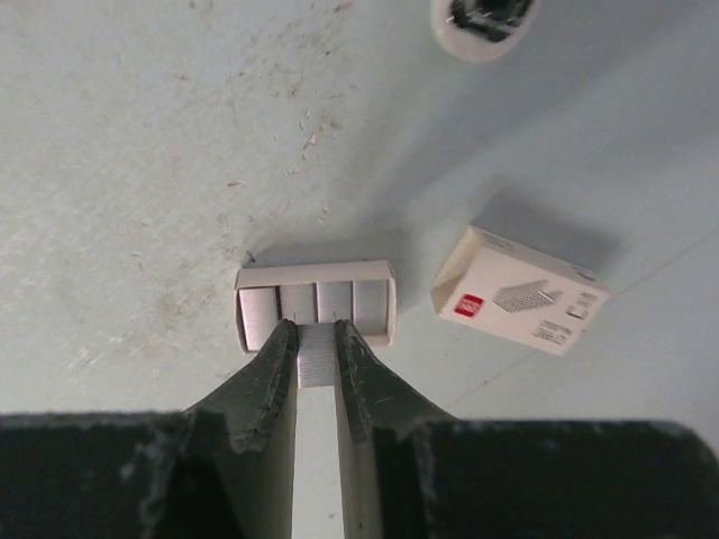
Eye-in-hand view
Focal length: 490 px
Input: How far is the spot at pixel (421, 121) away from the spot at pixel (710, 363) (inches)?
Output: ~6.9 in
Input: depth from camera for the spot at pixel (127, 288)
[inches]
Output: Estimated at 6.7 in.
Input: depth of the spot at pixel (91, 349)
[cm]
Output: I'd say 18.2 cm.
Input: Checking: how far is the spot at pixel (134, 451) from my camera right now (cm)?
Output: 3.2 cm or so.
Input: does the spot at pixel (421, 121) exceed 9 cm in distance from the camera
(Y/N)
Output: Y
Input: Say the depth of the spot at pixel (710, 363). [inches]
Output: 8.9 in from the camera.
